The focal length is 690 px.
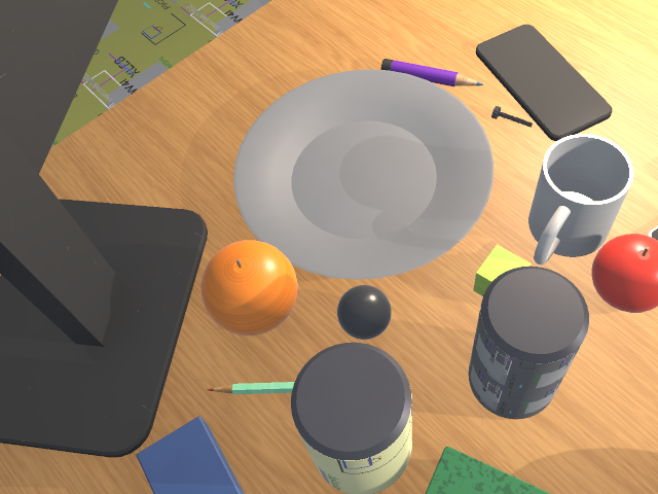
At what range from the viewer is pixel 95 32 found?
561 millimetres

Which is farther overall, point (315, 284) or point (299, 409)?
point (315, 284)

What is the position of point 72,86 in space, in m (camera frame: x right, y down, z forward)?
(-0.195, -0.121, 0.536)

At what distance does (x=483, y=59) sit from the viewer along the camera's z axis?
688 millimetres

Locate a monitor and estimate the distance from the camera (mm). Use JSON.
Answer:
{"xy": [37, 242], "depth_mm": 463}

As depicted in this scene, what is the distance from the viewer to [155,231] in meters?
0.62

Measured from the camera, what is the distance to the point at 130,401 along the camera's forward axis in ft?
1.77

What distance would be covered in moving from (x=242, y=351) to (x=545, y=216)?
10.51 inches

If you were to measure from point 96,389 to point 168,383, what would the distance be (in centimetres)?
5.4

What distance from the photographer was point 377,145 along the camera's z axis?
2.131 feet

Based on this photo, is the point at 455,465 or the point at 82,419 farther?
the point at 82,419

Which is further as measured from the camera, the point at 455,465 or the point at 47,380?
the point at 47,380

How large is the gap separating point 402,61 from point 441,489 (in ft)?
1.42

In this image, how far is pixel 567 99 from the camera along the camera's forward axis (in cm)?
65.0

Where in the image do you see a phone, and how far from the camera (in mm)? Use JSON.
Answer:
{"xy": [543, 82], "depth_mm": 663}

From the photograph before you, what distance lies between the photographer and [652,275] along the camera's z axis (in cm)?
50.0

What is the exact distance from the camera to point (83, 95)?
178.7 centimetres

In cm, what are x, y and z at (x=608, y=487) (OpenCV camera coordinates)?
(19.6, 16.9, 47.9)

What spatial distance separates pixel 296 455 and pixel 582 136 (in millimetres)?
330

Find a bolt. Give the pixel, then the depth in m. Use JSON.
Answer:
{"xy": [507, 116], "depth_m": 0.647}
